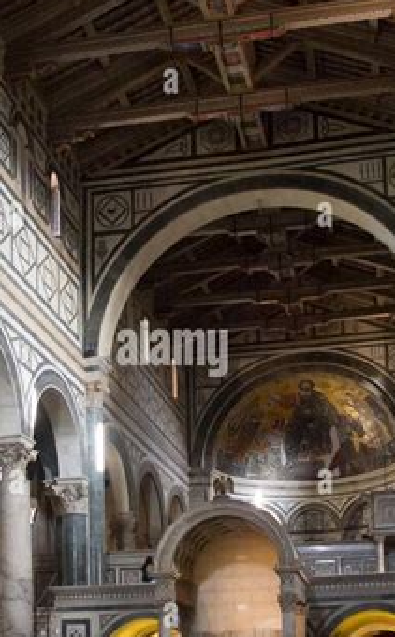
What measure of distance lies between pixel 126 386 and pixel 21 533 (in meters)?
10.0

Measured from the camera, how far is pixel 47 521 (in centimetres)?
3423

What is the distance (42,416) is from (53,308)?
433 cm

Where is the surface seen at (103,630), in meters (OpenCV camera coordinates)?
(-1.80, 6.01, 24.79)

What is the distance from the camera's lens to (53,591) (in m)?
25.7

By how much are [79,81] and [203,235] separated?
7.38m

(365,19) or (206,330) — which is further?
(206,330)

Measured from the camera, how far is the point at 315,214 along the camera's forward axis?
1320 inches

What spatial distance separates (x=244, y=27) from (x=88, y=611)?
37.7ft

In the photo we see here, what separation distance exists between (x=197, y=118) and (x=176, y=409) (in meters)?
15.7

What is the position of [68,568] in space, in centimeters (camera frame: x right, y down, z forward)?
(-281, 543, 2799)

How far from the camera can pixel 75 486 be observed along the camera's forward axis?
28672mm

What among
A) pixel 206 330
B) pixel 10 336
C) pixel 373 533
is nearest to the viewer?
pixel 10 336

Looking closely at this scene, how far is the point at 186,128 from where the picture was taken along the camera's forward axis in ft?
100

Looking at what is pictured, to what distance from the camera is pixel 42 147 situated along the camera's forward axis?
89.6 ft

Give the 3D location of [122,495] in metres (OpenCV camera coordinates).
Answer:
(-1.91, 4.52, 33.04)

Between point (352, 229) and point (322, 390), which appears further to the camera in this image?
point (322, 390)

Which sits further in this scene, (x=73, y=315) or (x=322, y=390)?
(x=322, y=390)

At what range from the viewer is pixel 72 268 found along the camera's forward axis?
29.2 metres

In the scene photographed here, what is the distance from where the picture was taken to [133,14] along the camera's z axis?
2589cm

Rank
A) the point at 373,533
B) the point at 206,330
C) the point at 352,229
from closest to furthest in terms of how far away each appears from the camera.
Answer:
the point at 373,533, the point at 352,229, the point at 206,330

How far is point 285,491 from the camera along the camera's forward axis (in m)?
44.2

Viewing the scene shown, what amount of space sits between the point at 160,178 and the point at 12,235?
674cm
